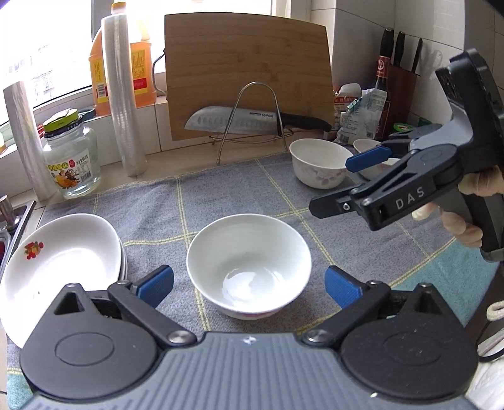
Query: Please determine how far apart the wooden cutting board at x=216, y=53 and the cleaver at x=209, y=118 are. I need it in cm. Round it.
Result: 13
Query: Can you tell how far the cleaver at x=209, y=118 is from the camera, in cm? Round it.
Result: 39
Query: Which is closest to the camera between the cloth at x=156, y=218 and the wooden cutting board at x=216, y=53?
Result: cloth
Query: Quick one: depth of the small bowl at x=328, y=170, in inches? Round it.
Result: 13
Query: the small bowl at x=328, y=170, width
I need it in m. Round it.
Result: 0.09
